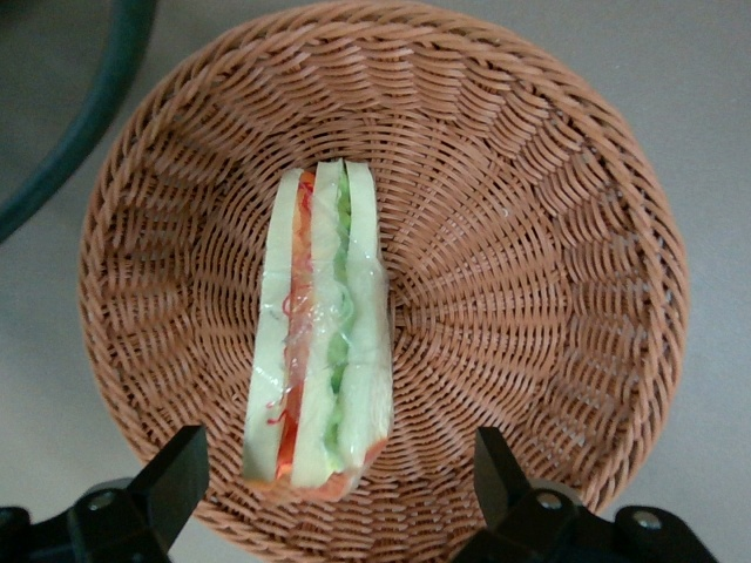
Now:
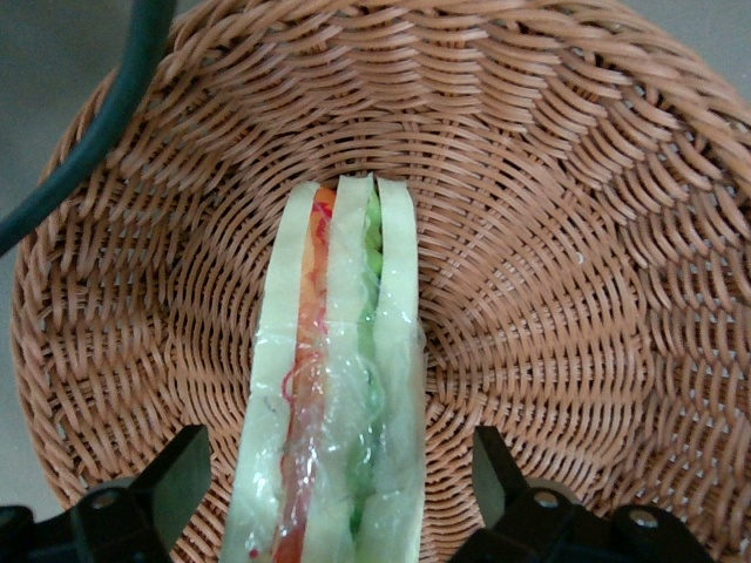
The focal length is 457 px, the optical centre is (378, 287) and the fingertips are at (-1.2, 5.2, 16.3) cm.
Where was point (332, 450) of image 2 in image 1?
[318, 339]
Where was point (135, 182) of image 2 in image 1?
[165, 177]
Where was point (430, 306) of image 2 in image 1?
[394, 258]
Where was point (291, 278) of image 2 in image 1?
[285, 235]
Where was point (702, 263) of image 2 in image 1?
[588, 207]
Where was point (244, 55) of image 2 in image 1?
[241, 78]
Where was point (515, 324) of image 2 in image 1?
[460, 267]
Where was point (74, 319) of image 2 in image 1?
[123, 286]
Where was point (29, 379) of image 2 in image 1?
[93, 332]
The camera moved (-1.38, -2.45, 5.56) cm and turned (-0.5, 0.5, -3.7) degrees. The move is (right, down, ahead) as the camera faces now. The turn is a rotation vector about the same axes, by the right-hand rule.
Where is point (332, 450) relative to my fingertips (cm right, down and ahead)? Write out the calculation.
Same point in image 1: (318, 339)
Lens distortion: small
Corrected for the turn = (318, 339) rotated by (0.5, -0.5, 3.7) degrees = (311, 331)
Shift in y = 331 − 450 = -119 px
Pixels from centre = 331 − 287 = 44 px
Depth = (focal length × move down − pixels from centre × move ahead) ÷ shift = (457 × (-2.45) − 44 × 5.56) ÷ (-119) = (-1119.65 − 244.64) ÷ (-119) = -1364.29 ÷ (-119) = 11.5 cm
Right of the camera = (x − centre x) × depth ÷ focal length = (332 − 378) × 11.5 ÷ 457 = -1.2 cm
Down from the camera = (y − centre y) × depth ÷ focal length = (450 − 287) × 11.5 ÷ 457 = 4.1 cm
Offset = (right, down, depth) − fingertips = (-1.2, 4.1, 11.5) − (-1.2, 5.2, 16.3) = (0.0, -1.1, -4.8) cm
Between the fingers? no
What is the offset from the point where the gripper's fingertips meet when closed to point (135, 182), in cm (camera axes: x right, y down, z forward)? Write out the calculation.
Same point in image 1: (165, 177)
Lens distortion: small
Corrected for the turn = (165, 177) rotated by (0.5, -0.5, 3.7) degrees = (167, 159)
Shift in x = 167 − 135 = 32 px
Pixels from centre = 167 − 378 = -211 px
Depth = (focal length × move right − pixels from centre × move ahead) ÷ shift = (457 × (-1.38) − (-211) × 5.56) ÷ 32 = (-630.66 − (-1173.16)) ÷ 32 = 542.5 ÷ 32 = 17.0 cm
Right of the camera = (x − centre x) × depth ÷ focal length = (135 − 378) × 17.0 ÷ 457 = -9.0 cm
Down from the camera = (y − centre y) × depth ÷ focal length = (182 − 287) × 17.0 ÷ 457 = -3.9 cm
Offset = (right, down, depth) − fingertips = (-9.0, -3.9, 17.0) − (-1.2, 5.2, 16.3) = (-7.8, -9.1, 0.7) cm
Between the fingers? no
